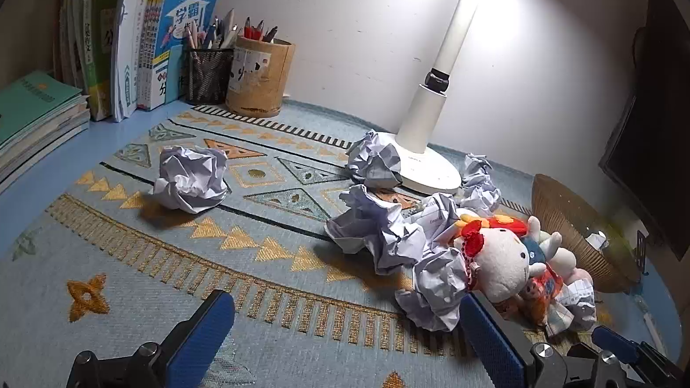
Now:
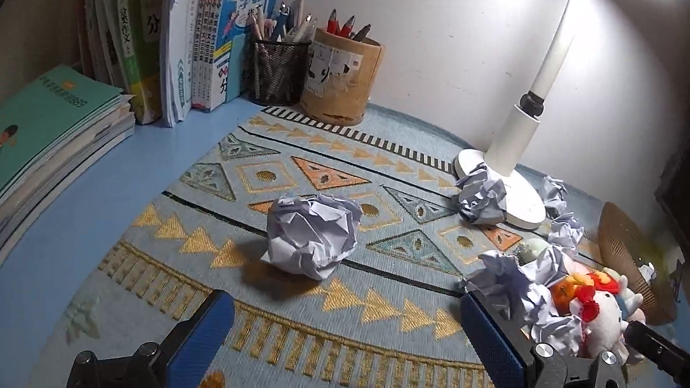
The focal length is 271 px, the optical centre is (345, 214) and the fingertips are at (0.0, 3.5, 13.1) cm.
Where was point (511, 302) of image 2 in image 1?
[379, 240]
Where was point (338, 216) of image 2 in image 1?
[203, 157]
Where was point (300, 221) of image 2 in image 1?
[175, 162]
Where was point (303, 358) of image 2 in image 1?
[164, 269]
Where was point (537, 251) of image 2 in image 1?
[428, 204]
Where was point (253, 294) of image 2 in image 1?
[142, 224]
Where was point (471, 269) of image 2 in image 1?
[340, 214]
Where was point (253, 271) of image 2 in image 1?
[148, 211]
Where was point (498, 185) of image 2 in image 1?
[388, 149]
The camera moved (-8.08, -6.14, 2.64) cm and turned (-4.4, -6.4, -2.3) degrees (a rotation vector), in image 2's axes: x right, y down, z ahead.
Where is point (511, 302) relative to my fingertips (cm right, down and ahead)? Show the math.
Same point in image 1: (379, 240)
Lens distortion: too large to triangulate
Estimated depth ≈ 16.4 cm
Right of the camera ≈ 12.2 cm
Down from the camera ≈ 6.5 cm
Offset = (right, down, depth) - fingertips = (12.2, 6.5, 16.4) - (0.0, 3.5, 13.1) = (12.2, 3.0, 3.3) cm
Between the fingers? no
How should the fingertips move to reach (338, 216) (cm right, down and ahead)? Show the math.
Same point in image 1: (203, 157)
Lens distortion: too large to triangulate
Estimated depth ≈ 16.2 cm
Right of the camera = (x - centre x) · depth / focal length = (338 - 345) · 16.2 / 271 = -0.4 cm
Down from the camera = (y - centre y) · depth / focal length = (216 - 214) · 16.2 / 271 = 0.1 cm
Offset = (right, down, depth) - fingertips = (-0.4, 0.1, 16.2) - (0.0, 3.5, 13.1) = (-0.4, -3.4, 3.1) cm
Between the fingers? no
